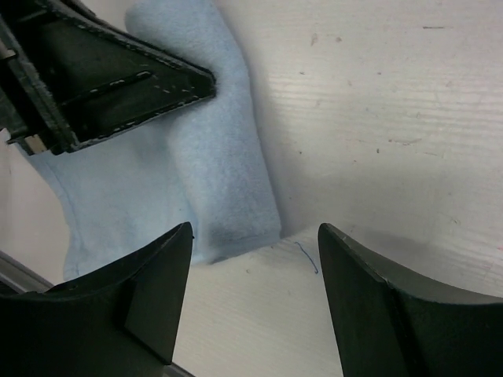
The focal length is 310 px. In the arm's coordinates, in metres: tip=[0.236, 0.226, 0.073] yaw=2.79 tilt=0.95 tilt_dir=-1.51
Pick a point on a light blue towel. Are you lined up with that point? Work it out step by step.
Light blue towel: pixel (191, 165)
Spot straight below the gripper: (298, 218)
Error right in the image: about -0.048 m
Error up in the image: about 0.033 m
Image right, in the arm's axes = (cos(yaw), sin(yaw)) = (cos(2.79), sin(2.79)) = (-0.939, 0.344)
Image up, in the arm's axes = (-sin(yaw), cos(yaw)) = (-0.344, -0.939)
Move = error right * image right + error up * image up = -0.048 * (-0.939, 0.344) + 0.033 * (-0.344, -0.939) = (0.034, -0.047) m
Target = tip + move = (0.236, 0.226) + (0.034, -0.047) = (0.270, 0.179) m
Distance to move = sqrt(0.034^2 + (-0.047)^2) = 0.058 m
Lined up (within 0.02 m)? 0.058 >= 0.02, so no
